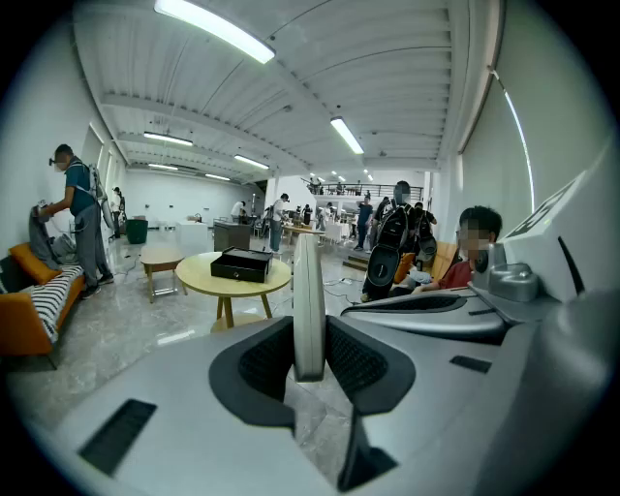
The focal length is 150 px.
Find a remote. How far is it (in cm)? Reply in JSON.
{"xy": [307, 308], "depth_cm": 9.9}
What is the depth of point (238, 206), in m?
5.042
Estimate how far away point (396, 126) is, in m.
2.147
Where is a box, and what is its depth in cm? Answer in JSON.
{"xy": [242, 263], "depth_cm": 77.4}
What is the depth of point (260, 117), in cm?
239.2
